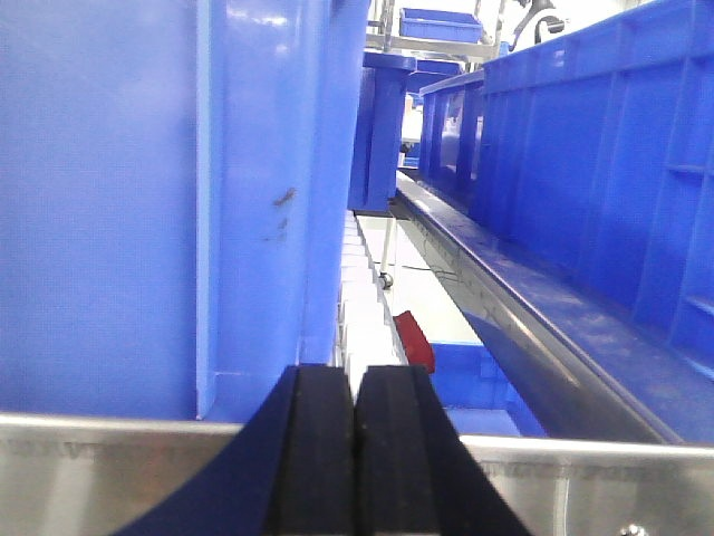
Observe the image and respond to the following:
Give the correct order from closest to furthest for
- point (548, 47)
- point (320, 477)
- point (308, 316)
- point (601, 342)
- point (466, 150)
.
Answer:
point (320, 477)
point (308, 316)
point (601, 342)
point (548, 47)
point (466, 150)

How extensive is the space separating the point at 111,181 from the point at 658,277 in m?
0.247

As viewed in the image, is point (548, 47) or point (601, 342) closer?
point (601, 342)

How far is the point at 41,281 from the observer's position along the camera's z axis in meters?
0.181

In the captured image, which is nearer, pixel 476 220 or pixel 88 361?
pixel 88 361

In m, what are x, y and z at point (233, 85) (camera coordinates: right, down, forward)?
(-0.032, -0.046, 0.162)

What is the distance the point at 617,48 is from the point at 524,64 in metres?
0.173

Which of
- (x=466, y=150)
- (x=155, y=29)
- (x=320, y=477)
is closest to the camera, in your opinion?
(x=320, y=477)

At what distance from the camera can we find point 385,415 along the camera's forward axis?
90 millimetres

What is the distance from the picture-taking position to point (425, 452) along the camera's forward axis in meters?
0.080

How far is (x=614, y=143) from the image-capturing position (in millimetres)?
314

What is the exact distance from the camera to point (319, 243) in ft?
0.654

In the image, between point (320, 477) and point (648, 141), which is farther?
point (648, 141)

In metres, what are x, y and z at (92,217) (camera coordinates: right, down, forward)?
(-0.078, -0.008, 0.171)

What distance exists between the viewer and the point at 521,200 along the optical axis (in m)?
0.438

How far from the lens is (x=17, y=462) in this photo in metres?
0.176

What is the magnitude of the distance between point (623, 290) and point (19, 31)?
0.292 metres

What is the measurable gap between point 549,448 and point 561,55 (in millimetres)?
320

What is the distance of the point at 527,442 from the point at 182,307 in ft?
0.391

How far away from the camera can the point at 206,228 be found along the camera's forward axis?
0.542ft

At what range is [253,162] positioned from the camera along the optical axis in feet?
0.561

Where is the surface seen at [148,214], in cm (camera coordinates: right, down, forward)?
(-6.1, -0.9, 17.3)

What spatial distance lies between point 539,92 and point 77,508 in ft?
1.342
